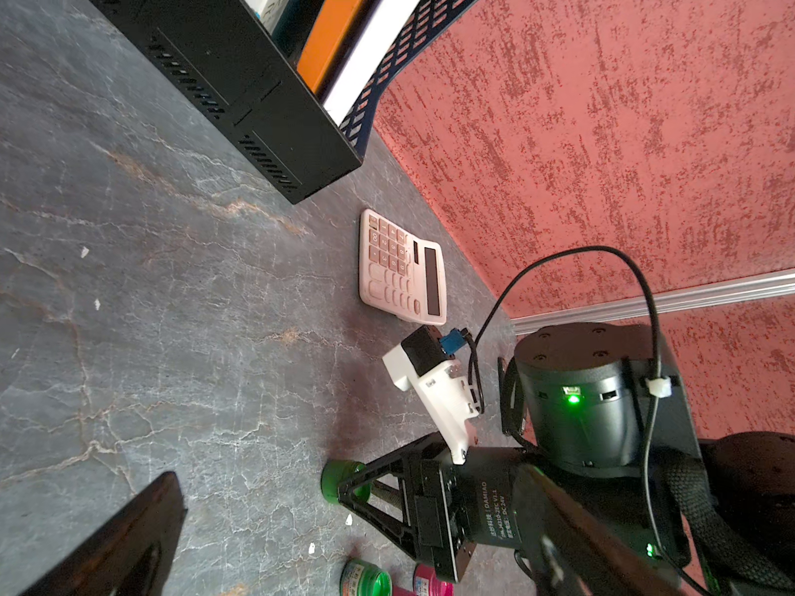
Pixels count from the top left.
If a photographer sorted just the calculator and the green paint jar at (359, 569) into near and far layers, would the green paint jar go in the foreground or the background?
the foreground
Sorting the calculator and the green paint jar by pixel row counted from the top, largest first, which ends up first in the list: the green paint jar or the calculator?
the green paint jar
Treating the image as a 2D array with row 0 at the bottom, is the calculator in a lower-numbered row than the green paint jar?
no
